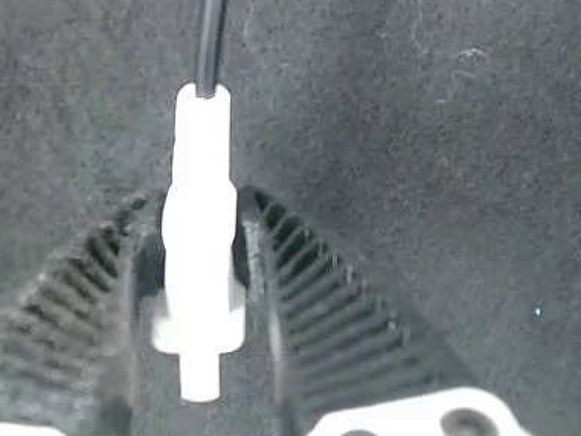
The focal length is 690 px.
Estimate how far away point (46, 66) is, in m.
0.148
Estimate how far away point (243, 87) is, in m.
0.148
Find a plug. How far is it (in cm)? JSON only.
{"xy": [199, 235], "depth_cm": 11.4}
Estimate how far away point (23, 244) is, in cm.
15.3
